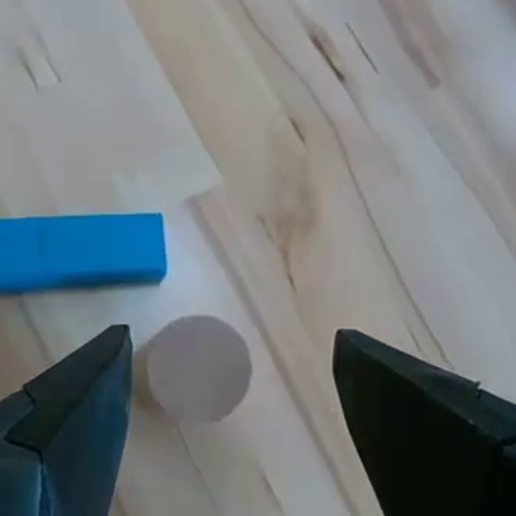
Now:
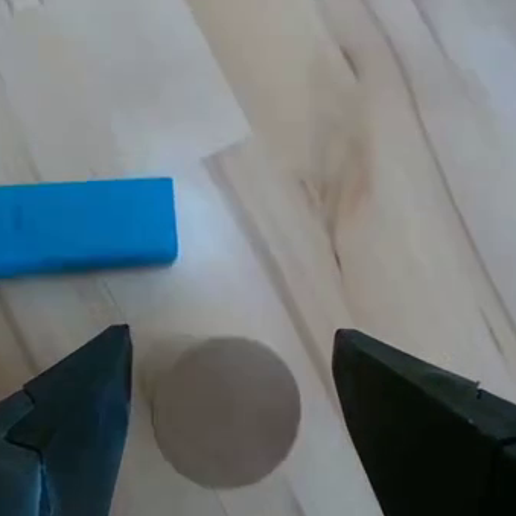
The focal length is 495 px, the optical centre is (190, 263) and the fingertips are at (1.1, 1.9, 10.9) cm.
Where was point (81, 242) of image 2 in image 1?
[92, 261]
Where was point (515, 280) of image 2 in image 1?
[431, 298]
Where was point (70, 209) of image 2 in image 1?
[83, 235]
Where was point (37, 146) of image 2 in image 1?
[54, 189]
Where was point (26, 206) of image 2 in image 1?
[48, 232]
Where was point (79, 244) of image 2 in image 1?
[90, 262]
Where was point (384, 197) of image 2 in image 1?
[326, 231]
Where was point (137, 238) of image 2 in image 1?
[135, 257]
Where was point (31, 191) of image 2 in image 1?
[51, 221]
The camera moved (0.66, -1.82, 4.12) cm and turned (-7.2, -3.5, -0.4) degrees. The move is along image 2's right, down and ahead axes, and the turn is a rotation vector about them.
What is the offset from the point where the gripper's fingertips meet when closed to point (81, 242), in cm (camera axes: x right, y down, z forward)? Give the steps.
Same point in image 1: (92, 261)
Lens distortion: small
With the camera's turn undone = (92, 261) rotated by (7.2, 3.5, 0.4) degrees = (123, 198)
Parallax in y = 198 − 242 = -44 px
Pixels from centre = 198 − 263 = -65 px
Depth = (focal length × move down − pixels from centre × move ahead) / parallax = (495 × (-1.82) − (-65) × 4.12) / (-44) = (-900.9 − (-267.8)) / (-44) = -633.1 / (-44) = 14.4 cm
Right of the camera = (x − centre x) × depth / focal length = (81 − 190) × 14.4 / 495 = -3.2 cm
Down from the camera = (y − centre y) × depth / focal length = (242 − 263) × 14.4 / 495 = -0.6 cm
From the fingertips = (right, down, depth) − fingertips = (-3.2, -0.6, 14.4) − (1.1, 1.9, 10.9) = (-4.3, -2.5, 3.5) cm
Would the fingertips close on that exact spot? no
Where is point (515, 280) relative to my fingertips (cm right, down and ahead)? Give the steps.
Same point in image 1: (431, 298)
Lens distortion: small
With the camera's turn undone = (431, 298) rotated by (7.2, 3.5, 0.4) degrees = (469, 238)
Parallax in x = 469 − 515 = -46 px
Pixels from centre = 469 − 190 = 279 px
Depth = (focal length × move right − pixels from centre × move ahead) / parallax = (495 × 0.66 − 279 × 4.12) / (-46) = (326.7 − 1149.48) / (-46) = -822.78 / (-46) = 17.9 cm
Right of the camera = (x − centre x) × depth / focal length = (515 − 190) × 17.9 / 495 = 11.8 cm
Down from the camera = (y − centre y) × depth / focal length = (280 − 263) × 17.9 / 495 = 0.6 cm
From the fingertips = (right, down, depth) − fingertips = (11.8, 0.6, 17.9) − (1.1, 1.9, 10.9) = (10.7, -1.3, 7.0) cm
Would the fingertips close on that exact spot? no
